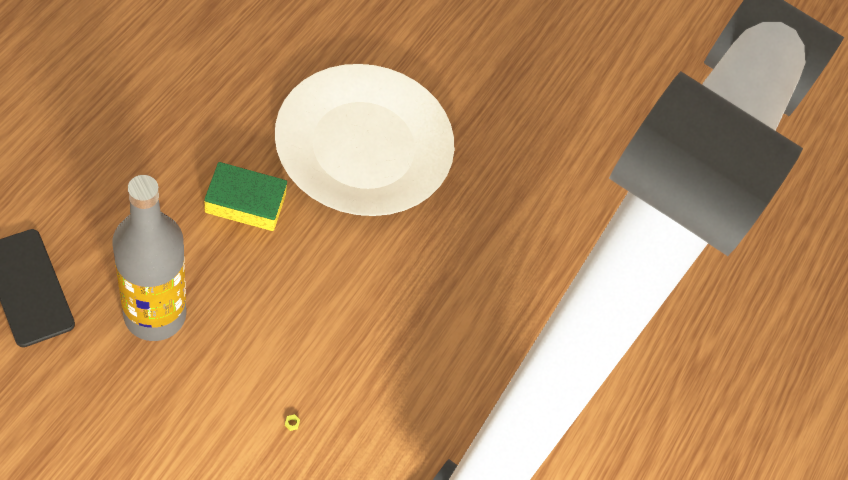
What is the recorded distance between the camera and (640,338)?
1.546 meters

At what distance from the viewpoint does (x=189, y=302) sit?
1470mm

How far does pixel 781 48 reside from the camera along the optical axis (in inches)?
39.08

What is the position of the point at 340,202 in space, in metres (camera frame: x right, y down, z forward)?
(-0.109, -0.049, 1.552)

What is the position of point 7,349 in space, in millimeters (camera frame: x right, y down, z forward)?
(-494, 130, 1404)

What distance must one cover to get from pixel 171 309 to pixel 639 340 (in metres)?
0.601

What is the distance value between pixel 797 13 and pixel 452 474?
0.563 meters

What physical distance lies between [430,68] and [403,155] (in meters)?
0.159

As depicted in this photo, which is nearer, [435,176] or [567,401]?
[567,401]

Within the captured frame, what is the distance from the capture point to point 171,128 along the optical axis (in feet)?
5.200

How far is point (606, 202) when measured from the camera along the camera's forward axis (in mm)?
1639

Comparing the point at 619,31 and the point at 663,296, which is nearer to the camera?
the point at 663,296

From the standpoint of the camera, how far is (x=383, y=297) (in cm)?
151.5

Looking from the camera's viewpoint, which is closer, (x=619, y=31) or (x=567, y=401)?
(x=567, y=401)

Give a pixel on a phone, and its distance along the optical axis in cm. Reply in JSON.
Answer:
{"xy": [31, 290], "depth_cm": 143.6}

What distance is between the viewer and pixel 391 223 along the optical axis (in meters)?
1.569

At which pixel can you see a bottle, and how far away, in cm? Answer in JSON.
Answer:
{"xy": [150, 265], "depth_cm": 127.2}

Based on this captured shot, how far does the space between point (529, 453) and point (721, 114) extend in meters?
0.426

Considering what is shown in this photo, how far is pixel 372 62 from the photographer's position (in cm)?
169.0
